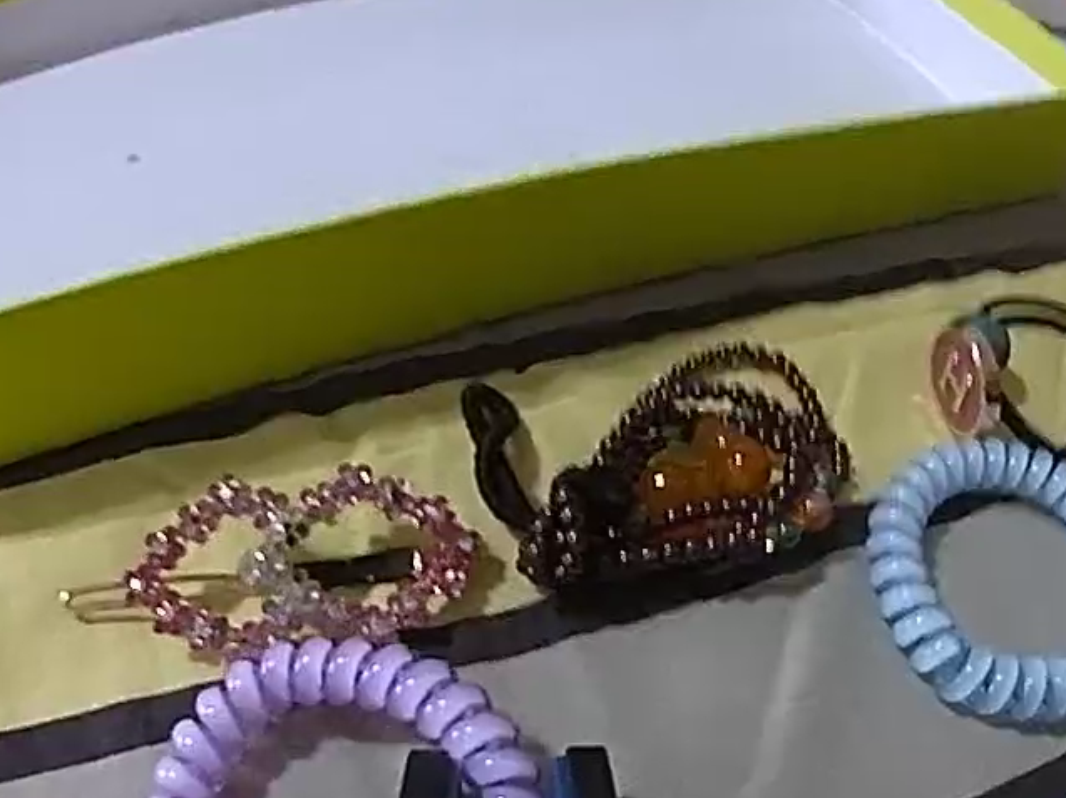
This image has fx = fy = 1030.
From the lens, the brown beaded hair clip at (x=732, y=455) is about 15.4 centimetres away.
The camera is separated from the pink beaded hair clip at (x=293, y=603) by 14.2 centimetres.
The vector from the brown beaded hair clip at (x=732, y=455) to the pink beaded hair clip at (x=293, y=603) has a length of 6.9 centimetres.
